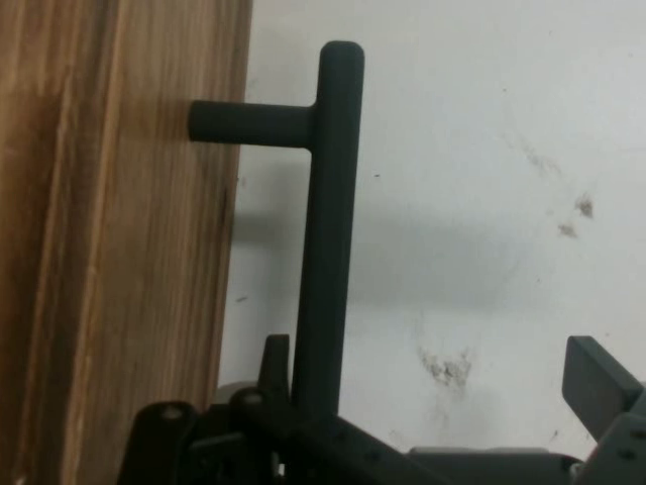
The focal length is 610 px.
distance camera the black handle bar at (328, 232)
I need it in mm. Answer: 183
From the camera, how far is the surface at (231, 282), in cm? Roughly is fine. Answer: 26
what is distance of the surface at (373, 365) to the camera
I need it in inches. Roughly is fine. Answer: 10
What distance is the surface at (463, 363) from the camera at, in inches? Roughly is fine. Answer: 10
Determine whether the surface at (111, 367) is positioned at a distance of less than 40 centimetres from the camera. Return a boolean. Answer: true
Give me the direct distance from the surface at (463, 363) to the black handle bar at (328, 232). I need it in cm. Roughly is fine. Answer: 10
